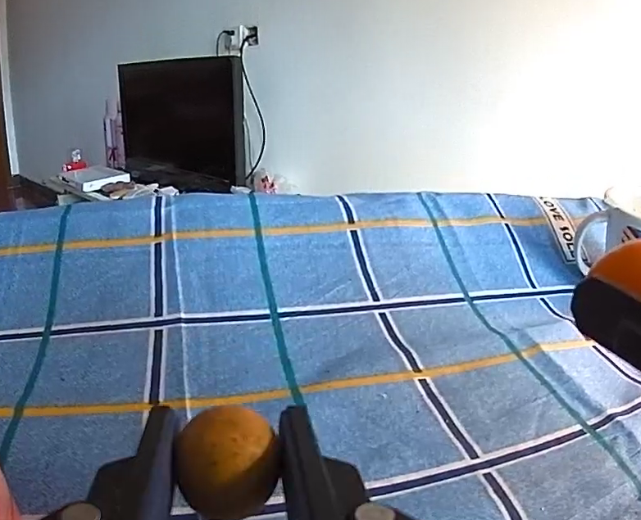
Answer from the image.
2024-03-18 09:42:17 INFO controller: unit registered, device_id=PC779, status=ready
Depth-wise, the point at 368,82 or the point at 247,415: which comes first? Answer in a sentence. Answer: Measured from the camera, the closer of the point at 368,82 and the point at 247,415 is the point at 247,415.
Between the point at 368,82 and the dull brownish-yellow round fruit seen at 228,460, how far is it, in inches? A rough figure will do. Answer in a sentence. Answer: The real-world distance between the dull brownish-yellow round fruit seen at 228,460 and the point at 368,82 is approximately 56 inches.
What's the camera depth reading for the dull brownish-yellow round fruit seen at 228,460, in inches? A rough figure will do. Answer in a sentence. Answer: Relative to the camera, the dull brownish-yellow round fruit seen at 228,460 sits at a depth of 4 inches.
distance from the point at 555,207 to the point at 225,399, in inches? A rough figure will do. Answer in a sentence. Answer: The estimated distance from the point at 225,399 to the point at 555,207 is 16 inches.
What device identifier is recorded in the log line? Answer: The recorded device identifier is PC779.
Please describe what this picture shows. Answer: A gripper holds a brownish-yellow round object above a blue checked cloth, with an orange object and a white mug at the right and a black screen against a pale wall in the background.
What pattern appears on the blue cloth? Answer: A checked pattern of crossing stripes.
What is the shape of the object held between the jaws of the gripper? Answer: The object is round, like a ball.
